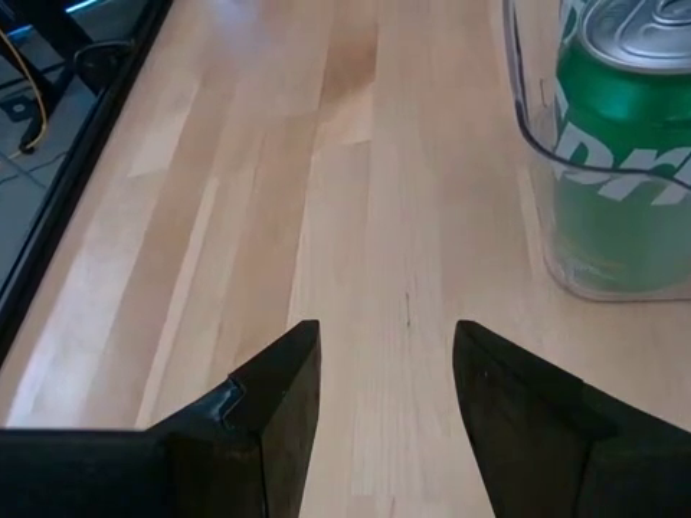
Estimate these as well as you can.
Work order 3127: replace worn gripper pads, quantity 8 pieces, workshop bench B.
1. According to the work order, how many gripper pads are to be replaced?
The work order calls for 8 pieces.
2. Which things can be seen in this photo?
A wooden table, a green drink can, a clear plastic container, two dark gripper fingers, and some cables and black framework off to the side.
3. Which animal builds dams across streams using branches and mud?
Beavers build dams across streams using branches and mud.
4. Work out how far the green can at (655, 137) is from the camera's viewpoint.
around 14.7cm
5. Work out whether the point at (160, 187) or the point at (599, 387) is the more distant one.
the point at (160, 187)
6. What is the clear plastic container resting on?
A wooden tabletop
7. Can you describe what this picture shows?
A gripper's two dark fingers reach over a light wooden table, with a green can in a clear container at the upper right.
